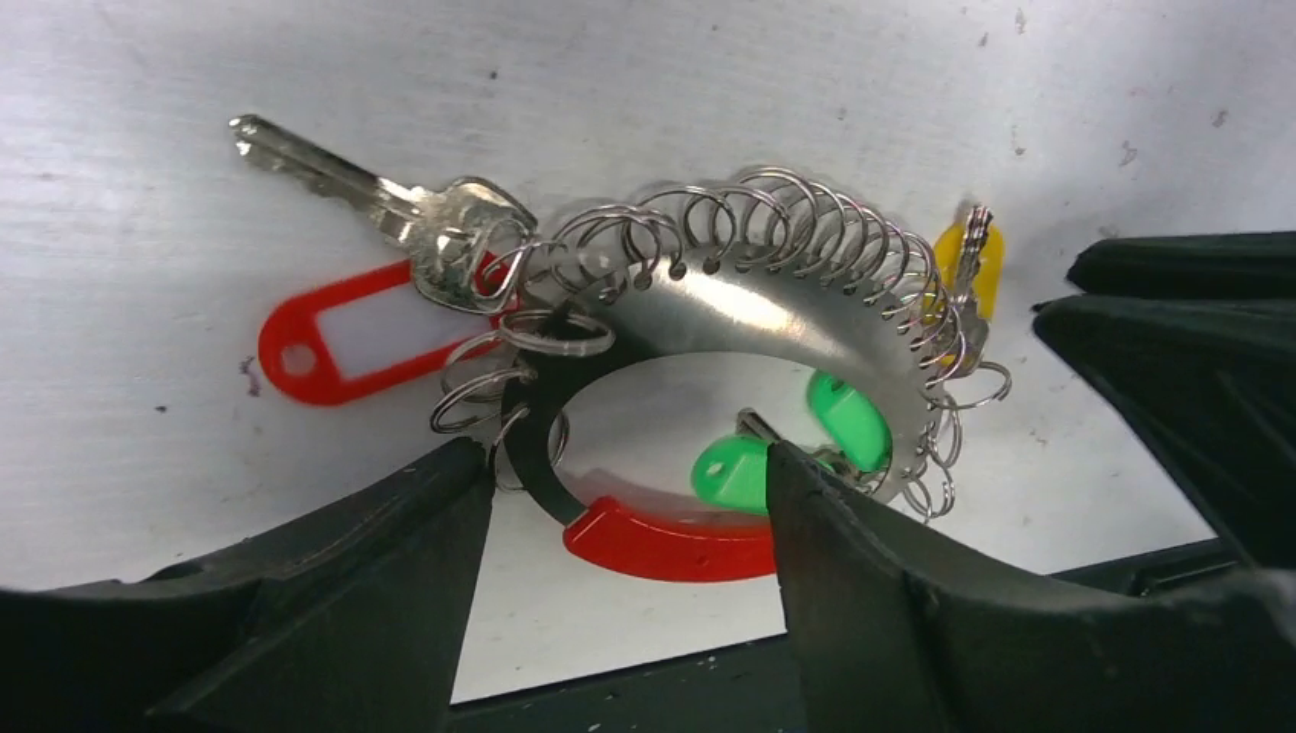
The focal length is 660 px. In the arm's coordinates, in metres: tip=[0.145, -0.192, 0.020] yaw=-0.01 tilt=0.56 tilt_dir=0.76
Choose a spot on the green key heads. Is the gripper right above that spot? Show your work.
Green key heads: pixel (732, 472)
Spot straight below the gripper: (600, 418)
Error right in the picture ≈ 0.037 m
Error up in the picture ≈ -0.025 m
Picture right, in the arm's axes = (cos(yaw), sin(yaw)) = (cos(-0.01), sin(-0.01)) = (1.000, -0.010)
Picture up, in the arm's axes = (-sin(yaw), cos(yaw)) = (0.010, 1.000)
Move = error right × picture right + error up × picture up = 0.037 × (1.000, -0.010) + (-0.025) × (0.010, 1.000) = (0.037, -0.025) m
Target = tip + move = (0.145, -0.192) + (0.037, -0.025) = (0.182, -0.217) m
Distance to move = √(0.037² + (-0.025)²) = 0.045 m
Lined up (within 0.02 m)? 0.045 ≥ 0.02, so no
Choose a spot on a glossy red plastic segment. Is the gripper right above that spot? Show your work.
Glossy red plastic segment: pixel (674, 547)
Spot straight below the gripper: (600, 418)
Error right in the picture ≈ 0.017 m
Error up in the picture ≈ -0.041 m
Picture right, in the arm's axes = (cos(yaw), sin(yaw)) = (cos(-0.01), sin(-0.01)) = (1.000, -0.010)
Picture up, in the arm's axes = (-sin(yaw), cos(yaw)) = (0.010, 1.000)
Move = error right × picture right + error up × picture up = 0.017 × (1.000, -0.010) + (-0.041) × (0.010, 1.000) = (0.017, -0.041) m
Target = tip + move = (0.145, -0.192) + (0.017, -0.041) = (0.162, -0.233) m
Distance to move = √(0.017² + (-0.041)²) = 0.044 m
Lined up (within 0.02 m)? 0.044 ≥ 0.02, so no
